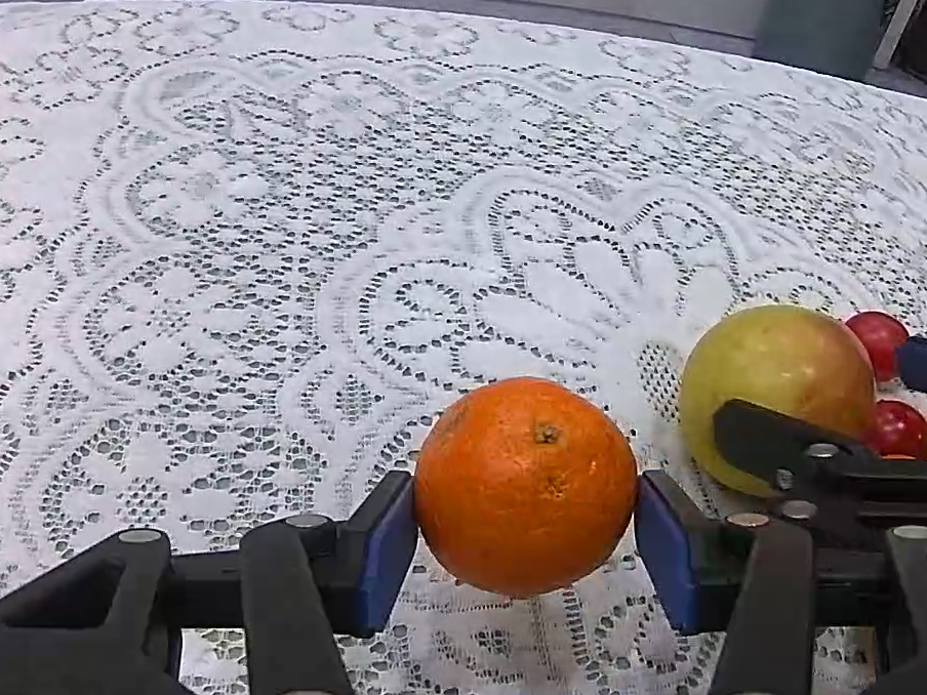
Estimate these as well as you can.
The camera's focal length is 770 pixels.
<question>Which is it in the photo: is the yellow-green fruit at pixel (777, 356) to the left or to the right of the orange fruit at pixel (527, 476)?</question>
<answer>Right</answer>
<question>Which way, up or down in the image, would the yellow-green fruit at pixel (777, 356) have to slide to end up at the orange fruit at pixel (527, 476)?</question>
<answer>Down</answer>
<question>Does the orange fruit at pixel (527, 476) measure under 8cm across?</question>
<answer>Yes</answer>
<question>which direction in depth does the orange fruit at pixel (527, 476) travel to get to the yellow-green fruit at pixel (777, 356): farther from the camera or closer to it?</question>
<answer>Farther</answer>
